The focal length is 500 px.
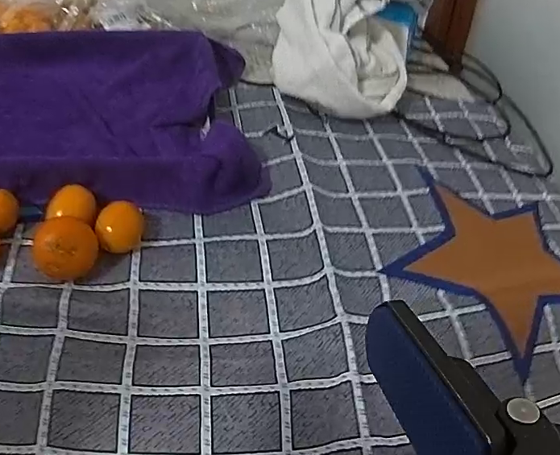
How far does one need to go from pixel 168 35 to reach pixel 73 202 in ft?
0.77

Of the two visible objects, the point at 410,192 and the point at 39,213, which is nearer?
the point at 39,213

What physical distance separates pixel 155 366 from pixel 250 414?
59 millimetres

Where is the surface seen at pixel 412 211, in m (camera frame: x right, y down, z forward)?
(0.105, -0.010, 0.383)

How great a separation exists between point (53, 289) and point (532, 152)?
48.4 cm

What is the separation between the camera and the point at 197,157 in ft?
1.11

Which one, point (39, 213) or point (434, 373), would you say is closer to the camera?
point (434, 373)

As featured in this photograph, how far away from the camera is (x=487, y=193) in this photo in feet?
1.38

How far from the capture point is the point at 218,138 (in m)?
0.36

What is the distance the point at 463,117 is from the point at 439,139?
6.4 centimetres

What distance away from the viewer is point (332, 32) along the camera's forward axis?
16.85 inches

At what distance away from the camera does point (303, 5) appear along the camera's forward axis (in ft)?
1.48

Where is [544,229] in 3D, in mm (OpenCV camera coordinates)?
(238, 9, 399)

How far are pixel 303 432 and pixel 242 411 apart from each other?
0.115 ft

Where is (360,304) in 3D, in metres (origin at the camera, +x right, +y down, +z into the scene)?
(0.052, 0.049, 0.312)

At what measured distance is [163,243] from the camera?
1.085ft

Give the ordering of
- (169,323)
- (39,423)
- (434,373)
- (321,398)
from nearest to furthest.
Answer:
1. (434,373)
2. (39,423)
3. (321,398)
4. (169,323)

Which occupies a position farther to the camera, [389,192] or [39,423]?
[389,192]

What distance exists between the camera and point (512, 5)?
55.8 centimetres

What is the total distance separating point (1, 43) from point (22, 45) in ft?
0.08

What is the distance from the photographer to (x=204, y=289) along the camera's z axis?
0.31 meters

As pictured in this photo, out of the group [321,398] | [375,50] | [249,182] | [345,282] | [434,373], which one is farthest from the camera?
[375,50]

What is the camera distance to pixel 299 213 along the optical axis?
0.36 metres
